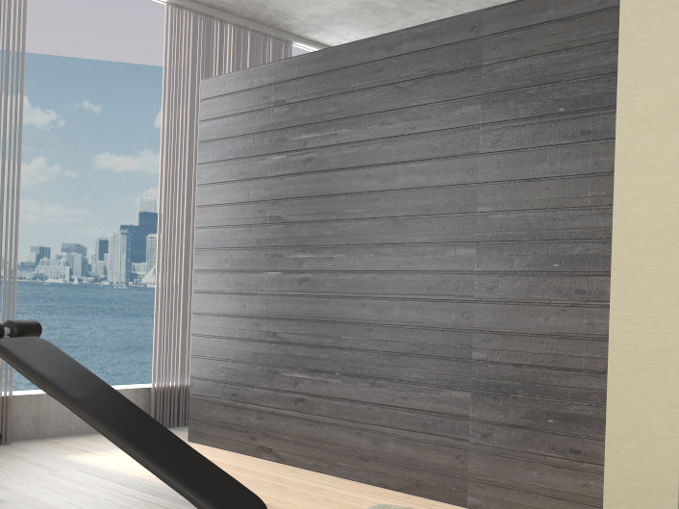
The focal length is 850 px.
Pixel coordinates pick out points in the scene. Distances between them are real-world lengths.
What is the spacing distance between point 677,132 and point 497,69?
1.53m

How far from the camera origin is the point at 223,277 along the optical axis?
15.9 ft

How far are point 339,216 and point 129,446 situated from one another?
1.76 meters

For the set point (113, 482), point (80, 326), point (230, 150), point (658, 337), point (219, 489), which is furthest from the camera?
point (80, 326)

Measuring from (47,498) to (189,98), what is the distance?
9.75 ft

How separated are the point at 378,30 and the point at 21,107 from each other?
2.55m

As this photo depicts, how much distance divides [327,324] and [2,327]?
164 cm

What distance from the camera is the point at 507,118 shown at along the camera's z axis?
3.61 meters

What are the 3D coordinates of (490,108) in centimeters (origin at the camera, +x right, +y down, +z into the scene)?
(64, -62, 367)

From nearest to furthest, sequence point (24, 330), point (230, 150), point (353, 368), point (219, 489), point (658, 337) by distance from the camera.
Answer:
1. point (658, 337)
2. point (219, 489)
3. point (24, 330)
4. point (353, 368)
5. point (230, 150)

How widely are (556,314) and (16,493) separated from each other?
237cm

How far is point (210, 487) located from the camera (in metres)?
2.92

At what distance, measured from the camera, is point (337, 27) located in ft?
19.8

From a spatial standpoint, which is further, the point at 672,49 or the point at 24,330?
the point at 24,330

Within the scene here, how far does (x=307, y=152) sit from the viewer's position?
4427 millimetres

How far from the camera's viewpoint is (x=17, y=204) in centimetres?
472

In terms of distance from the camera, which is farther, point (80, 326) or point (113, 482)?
point (80, 326)

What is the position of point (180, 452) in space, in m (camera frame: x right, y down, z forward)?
(-0.58, 0.72, 3.05)

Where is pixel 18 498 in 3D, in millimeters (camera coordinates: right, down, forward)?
(-1330, 1012, 3462)

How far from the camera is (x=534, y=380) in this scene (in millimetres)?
3439

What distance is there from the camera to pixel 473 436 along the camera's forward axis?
3.62m

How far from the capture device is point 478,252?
12.0ft

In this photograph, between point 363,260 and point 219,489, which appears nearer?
point 219,489
